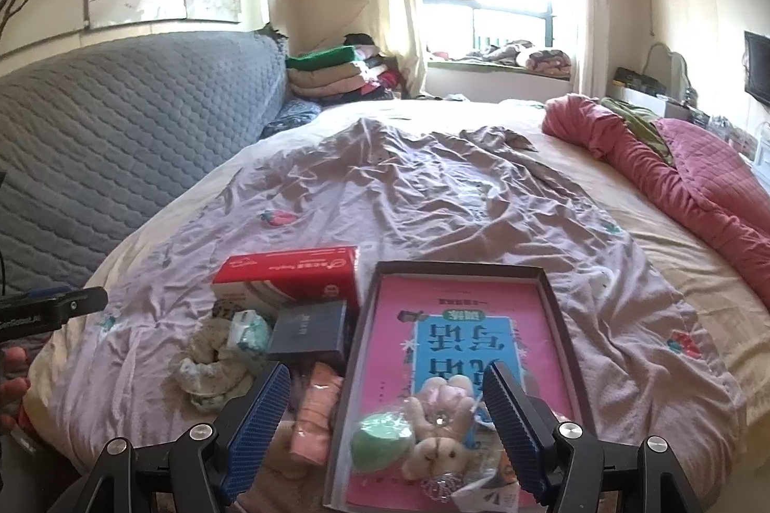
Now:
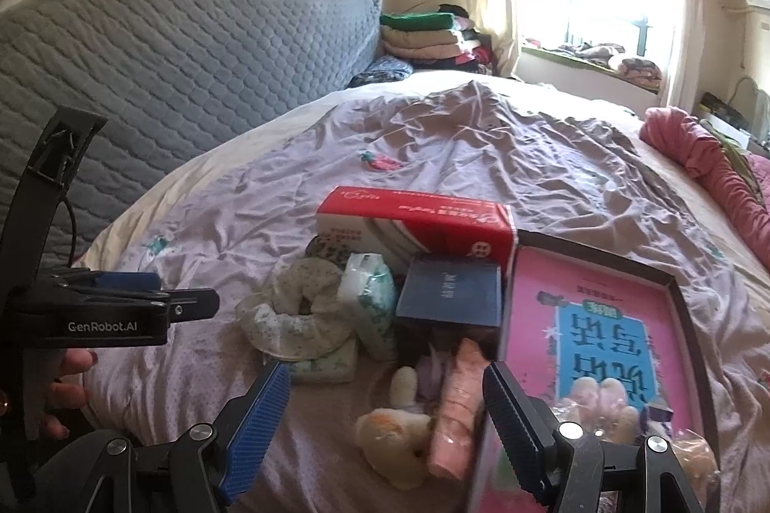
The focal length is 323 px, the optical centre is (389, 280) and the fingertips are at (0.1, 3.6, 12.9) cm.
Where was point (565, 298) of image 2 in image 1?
[426, 312]
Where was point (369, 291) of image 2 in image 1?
[245, 339]
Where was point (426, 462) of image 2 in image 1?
[289, 453]
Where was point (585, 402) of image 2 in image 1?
[427, 398]
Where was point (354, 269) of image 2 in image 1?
[237, 324]
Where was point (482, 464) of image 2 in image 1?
[341, 453]
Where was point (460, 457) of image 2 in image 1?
[317, 448]
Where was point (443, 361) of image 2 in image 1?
[303, 381]
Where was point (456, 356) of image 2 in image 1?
[311, 377]
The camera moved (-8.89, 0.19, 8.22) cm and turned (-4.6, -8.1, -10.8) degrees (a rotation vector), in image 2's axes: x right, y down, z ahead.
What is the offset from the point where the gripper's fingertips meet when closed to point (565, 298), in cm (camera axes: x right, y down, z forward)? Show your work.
Same point in image 1: (426, 312)
Lens distortion: too large to triangulate
Estimated depth ~ 29.6 cm
Right of the camera ~ 18.1 cm
Down from the camera ~ 1.8 cm
From the fingertips = (right, down, depth) - fingertips = (18.1, 1.8, 29.6) - (0.1, 3.6, 12.9) = (18.0, -1.8, 16.7) cm
Would closing now pinch that exact spot? no
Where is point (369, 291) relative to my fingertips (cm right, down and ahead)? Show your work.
Same point in image 1: (245, 339)
Lens distortion: too large to triangulate
Estimated depth ~ 22.1 cm
Right of the camera = (x - centre x) * depth / focal length = (369 - 389) * 22.1 / 323 = -1.4 cm
Down from the camera = (y - centre y) * depth / focal length = (291 - 280) * 22.1 / 323 = 0.8 cm
From the fingertips = (right, down, depth) - fingertips = (-1.4, 0.8, 22.1) - (0.1, 3.6, 12.9) = (-1.5, -2.8, 9.2) cm
Would closing now pinch that exact spot? no
